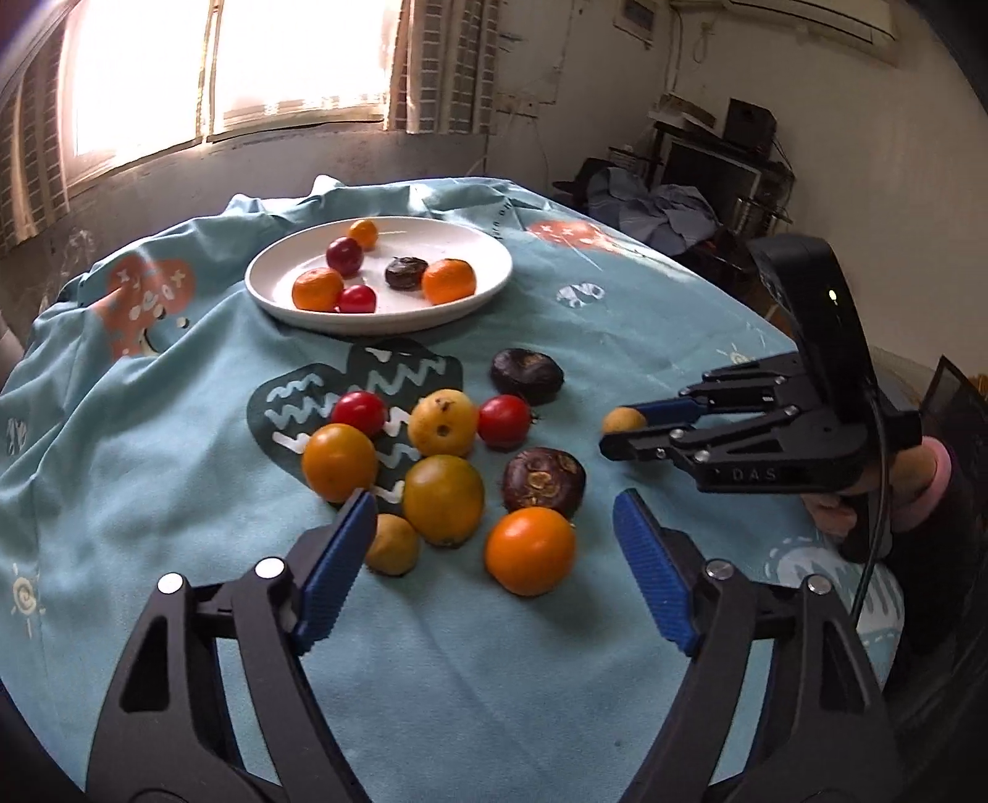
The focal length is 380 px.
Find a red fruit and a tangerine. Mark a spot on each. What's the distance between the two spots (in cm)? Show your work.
Red fruit: pixel (506, 416), depth: about 20.9 cm
Tangerine: pixel (317, 288), depth: about 26.1 cm
Difference in the image plane: about 17.0 cm
Depth difference = 26.1 - 20.9 = 5.2 cm
Straight-line distance = sqrt(difference in the image plane^2 + depth difference^2) = sqrt(17.0^2 + 5.2^2) = 17.8 cm
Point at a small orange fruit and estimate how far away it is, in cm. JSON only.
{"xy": [530, 553], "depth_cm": 13.9}
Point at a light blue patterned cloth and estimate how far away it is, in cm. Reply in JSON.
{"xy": [554, 701], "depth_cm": 11.5}
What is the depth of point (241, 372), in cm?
23.0
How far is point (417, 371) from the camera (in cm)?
24.1
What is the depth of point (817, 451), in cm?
11.0
